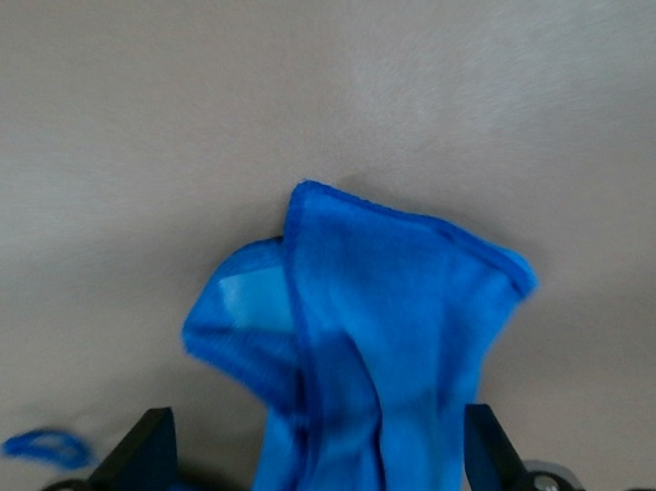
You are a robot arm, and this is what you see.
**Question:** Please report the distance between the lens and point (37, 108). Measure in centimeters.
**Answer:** Roughly 20.2 centimeters

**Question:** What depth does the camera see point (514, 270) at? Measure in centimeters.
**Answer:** Roughly 18.1 centimeters

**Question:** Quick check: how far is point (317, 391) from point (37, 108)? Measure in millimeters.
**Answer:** Roughly 159 millimeters

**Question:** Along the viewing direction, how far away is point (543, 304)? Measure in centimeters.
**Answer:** Roughly 19.2 centimeters

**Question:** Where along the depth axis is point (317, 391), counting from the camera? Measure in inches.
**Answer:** Roughly 7.3 inches

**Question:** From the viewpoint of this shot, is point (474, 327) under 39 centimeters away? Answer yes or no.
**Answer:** Yes

